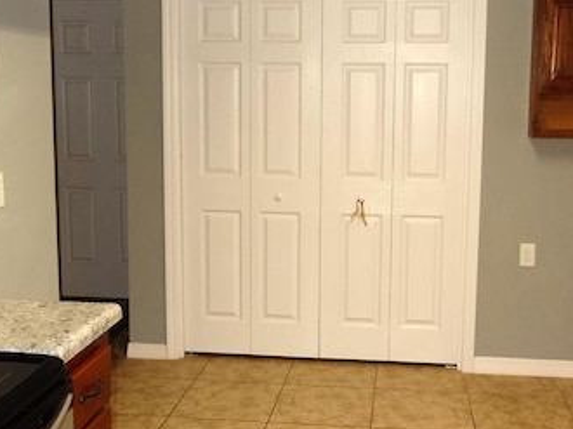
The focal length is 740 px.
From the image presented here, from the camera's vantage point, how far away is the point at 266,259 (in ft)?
13.0

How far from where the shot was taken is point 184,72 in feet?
12.5

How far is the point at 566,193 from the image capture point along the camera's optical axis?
3619 millimetres

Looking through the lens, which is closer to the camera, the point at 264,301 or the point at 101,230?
the point at 264,301

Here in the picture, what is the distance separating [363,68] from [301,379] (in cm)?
160

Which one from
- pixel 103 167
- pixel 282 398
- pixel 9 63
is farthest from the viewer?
pixel 103 167

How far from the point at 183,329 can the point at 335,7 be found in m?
1.87

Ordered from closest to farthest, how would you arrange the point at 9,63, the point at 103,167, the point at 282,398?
1. the point at 9,63
2. the point at 282,398
3. the point at 103,167

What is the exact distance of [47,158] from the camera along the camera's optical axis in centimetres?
273

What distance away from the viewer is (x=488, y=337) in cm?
381

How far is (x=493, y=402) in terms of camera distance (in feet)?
11.4

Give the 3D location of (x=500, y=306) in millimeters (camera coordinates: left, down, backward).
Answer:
(-1104, 472, -3772)

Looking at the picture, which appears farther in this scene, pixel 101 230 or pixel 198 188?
pixel 101 230

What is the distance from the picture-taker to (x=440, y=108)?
12.0 ft

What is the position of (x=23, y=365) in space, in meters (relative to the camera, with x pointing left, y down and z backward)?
(0.52, 0.30, -1.52)

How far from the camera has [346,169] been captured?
3789mm

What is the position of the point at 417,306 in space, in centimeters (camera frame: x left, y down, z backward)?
(-69, 48, -387)

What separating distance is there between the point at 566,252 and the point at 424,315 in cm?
79

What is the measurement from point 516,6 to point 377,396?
1994 mm

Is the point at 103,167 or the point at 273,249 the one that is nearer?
the point at 273,249

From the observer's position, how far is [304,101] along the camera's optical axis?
3.75m

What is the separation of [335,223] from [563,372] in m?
1.40

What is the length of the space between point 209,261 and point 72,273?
149 cm
